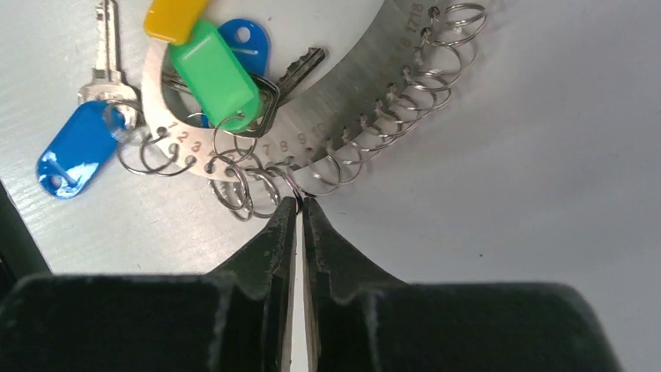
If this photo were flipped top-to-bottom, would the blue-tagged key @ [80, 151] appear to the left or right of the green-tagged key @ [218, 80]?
Left

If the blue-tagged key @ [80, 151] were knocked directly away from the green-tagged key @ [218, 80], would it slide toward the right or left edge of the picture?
Left

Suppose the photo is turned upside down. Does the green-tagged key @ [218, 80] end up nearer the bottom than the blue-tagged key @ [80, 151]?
Yes

